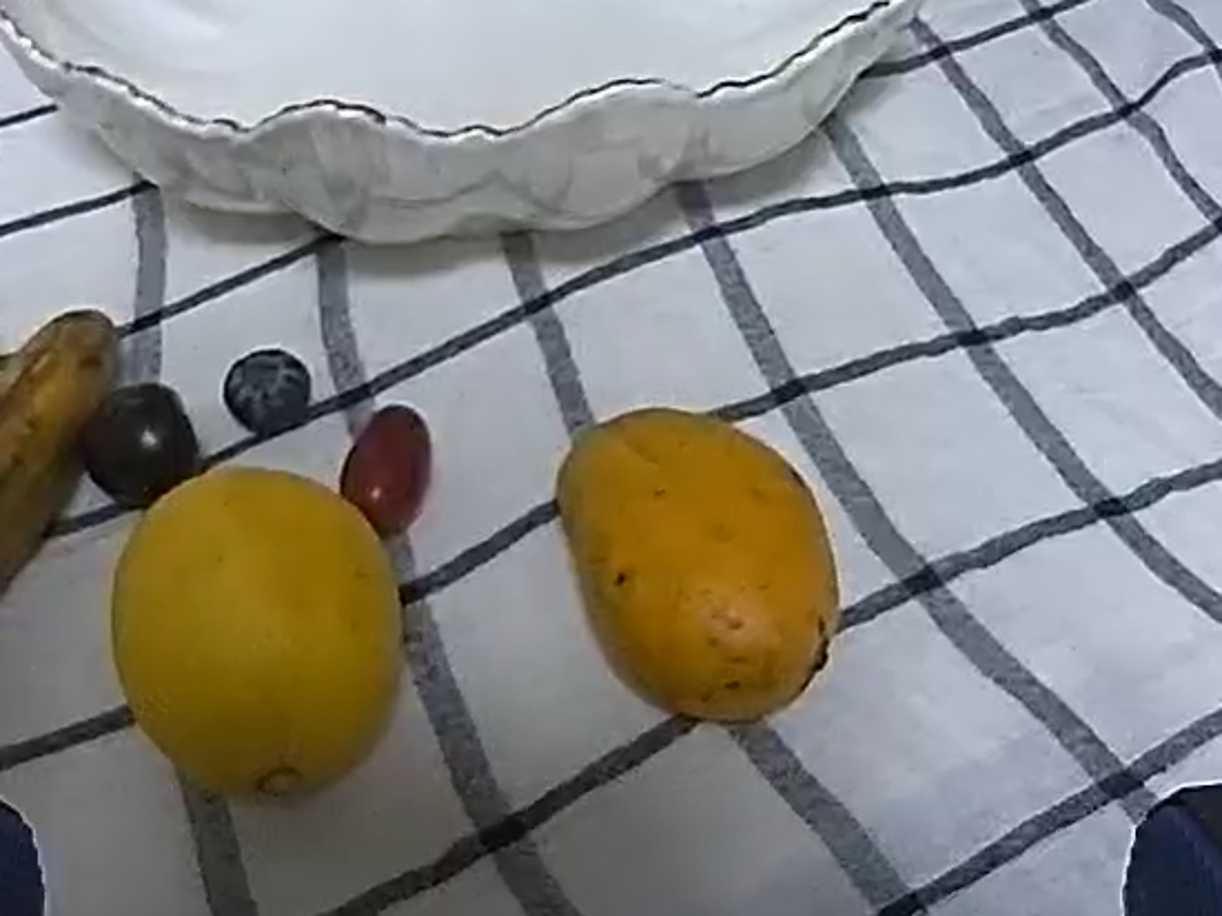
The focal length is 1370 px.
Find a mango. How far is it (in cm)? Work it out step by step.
Pixel: (693, 562)
Opposite edges: (582, 598), (825, 527)
Apparent size = sqrt((825 - 582)^2 + (598 - 527)^2) = 253 px
True size: about 4.8 cm
Distance from the camera = focal length * true size / apparent size = 1370 * 4.8 / 253 = 26.0 cm
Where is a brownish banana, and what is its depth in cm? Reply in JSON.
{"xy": [3, 477], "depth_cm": 28.0}
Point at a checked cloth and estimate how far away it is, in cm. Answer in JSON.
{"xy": [1118, 431], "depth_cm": 31.6}
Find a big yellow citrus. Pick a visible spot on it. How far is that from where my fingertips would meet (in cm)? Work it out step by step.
Where the fingertips would meet: pixel (592, 779), depth: about 12.9 cm
Big yellow citrus: pixel (253, 628), depth: about 22.7 cm
Ahead = object depth - fingertip depth = 22.7 - 12.9 = 9.8 cm
Right of the fingertips: about -5.7 cm
Down from the fingertips: about 0.2 cm
Distance = sqrt(ahead^2 + right^2 + down^2) = sqrt(9.8^2 + (-5.7)^2 + 0.2^2) = 11.3 cm
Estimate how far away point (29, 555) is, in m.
0.296
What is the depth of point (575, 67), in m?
0.422
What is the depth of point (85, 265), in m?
0.367
